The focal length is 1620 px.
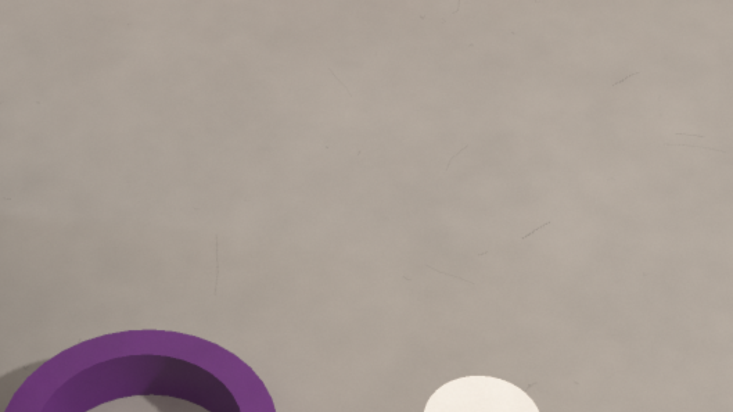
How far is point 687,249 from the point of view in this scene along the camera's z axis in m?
0.709

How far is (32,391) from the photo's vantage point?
0.606m

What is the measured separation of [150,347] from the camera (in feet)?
2.047

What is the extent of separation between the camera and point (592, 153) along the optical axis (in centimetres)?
75.2

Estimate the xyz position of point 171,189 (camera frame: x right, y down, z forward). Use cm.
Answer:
(-8.7, -0.7, 72.3)

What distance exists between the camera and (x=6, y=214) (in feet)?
2.322

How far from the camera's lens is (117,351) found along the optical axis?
2.040 ft

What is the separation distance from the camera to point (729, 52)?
0.812 meters

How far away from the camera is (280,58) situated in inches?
31.23

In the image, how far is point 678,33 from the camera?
0.821 meters
